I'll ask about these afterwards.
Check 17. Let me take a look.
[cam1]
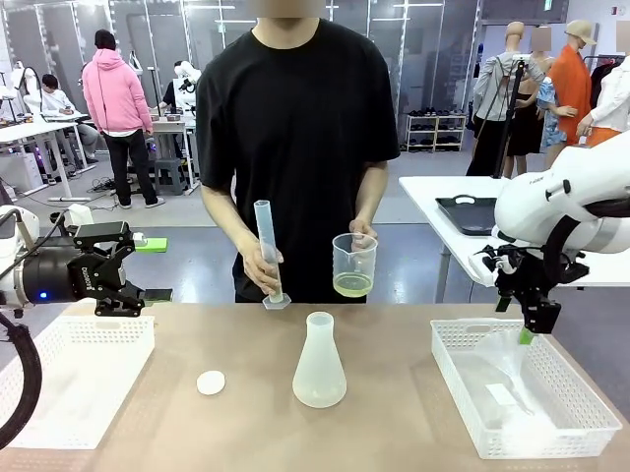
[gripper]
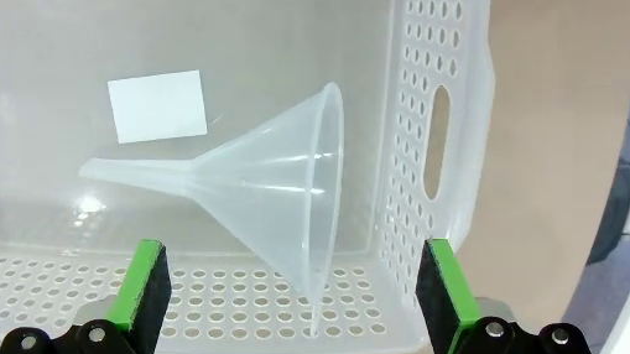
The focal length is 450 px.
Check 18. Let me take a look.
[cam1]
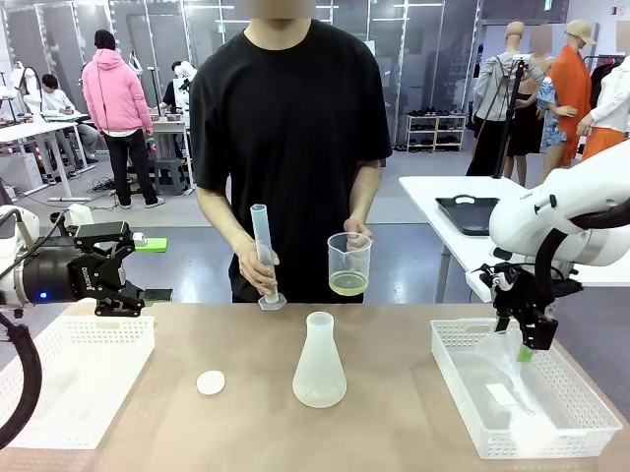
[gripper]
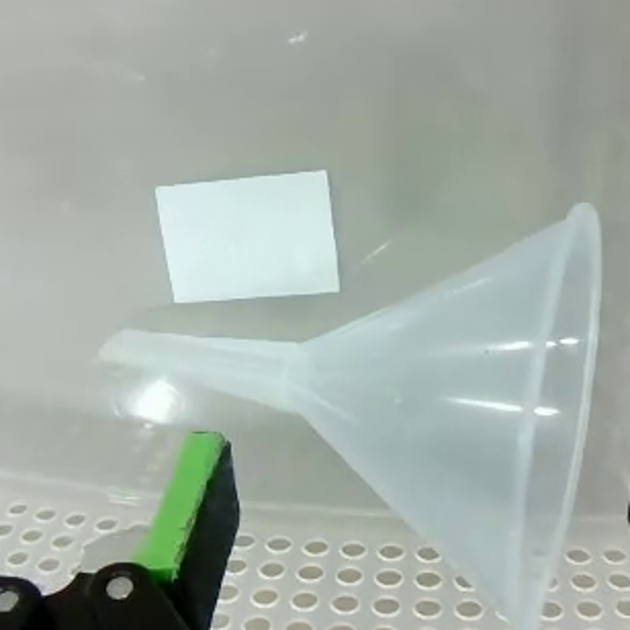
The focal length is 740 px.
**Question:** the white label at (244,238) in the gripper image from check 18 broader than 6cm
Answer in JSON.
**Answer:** {"value": false}

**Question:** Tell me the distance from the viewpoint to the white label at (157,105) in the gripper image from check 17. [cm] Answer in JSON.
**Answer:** {"value_cm": 23.8}

